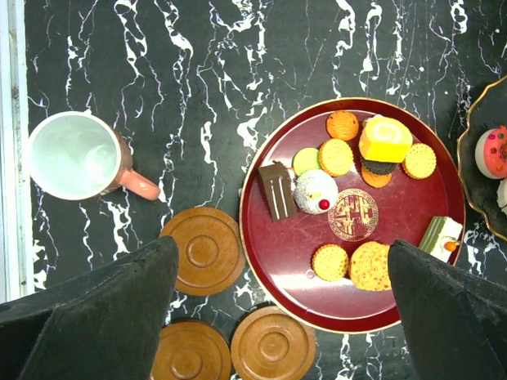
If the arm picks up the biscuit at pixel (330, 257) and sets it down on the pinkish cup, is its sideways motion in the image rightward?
no
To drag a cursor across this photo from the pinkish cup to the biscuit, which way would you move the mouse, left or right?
right
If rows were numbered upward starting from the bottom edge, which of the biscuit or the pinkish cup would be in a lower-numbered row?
the biscuit
